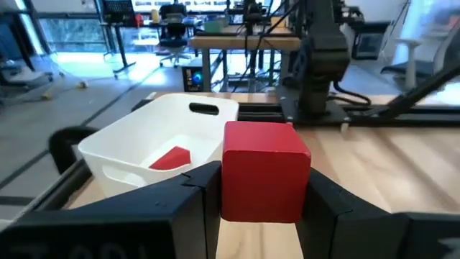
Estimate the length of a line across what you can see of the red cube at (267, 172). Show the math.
Real size ≈ 3.0 cm
Edges: (220, 170), (309, 174)
Size in pixels = sqrt((309 - 220)^2 + (174 - 170)^2) = 89 px
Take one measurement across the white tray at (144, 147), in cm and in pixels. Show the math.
Real size ≈ 21.1 cm
Edges: (87, 165), (238, 110)
Size in pixels = sqrt((238 - 87)^2 + (165 - 110)^2) = 161 px
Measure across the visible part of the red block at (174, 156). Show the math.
Real size ≈ 5.3 cm
Edges: (150, 165), (189, 152)
Size in pixels = sqrt((189 - 150)^2 + (165 - 152)^2) = 41 px
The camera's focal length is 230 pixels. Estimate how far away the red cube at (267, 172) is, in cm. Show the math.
Depth = focal length * real size / size in pixels = 230 * 3.0 / 89 = 7.8 cm
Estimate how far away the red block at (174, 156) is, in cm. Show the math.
Depth = focal length * real size / size in pixels = 230 * 5.3 / 41 = 29.7 cm
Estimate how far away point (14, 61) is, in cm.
316.9
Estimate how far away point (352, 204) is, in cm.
6.5
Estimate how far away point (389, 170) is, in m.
0.343
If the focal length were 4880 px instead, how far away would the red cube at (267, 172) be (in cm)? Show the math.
Depth = focal length * real size / size in pixels = 4880 * 3.0 / 89 = 164.5 cm
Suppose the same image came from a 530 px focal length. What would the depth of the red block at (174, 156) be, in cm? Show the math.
Depth = focal length * real size / size in pixels = 530 * 5.3 / 41 = 68.5 cm
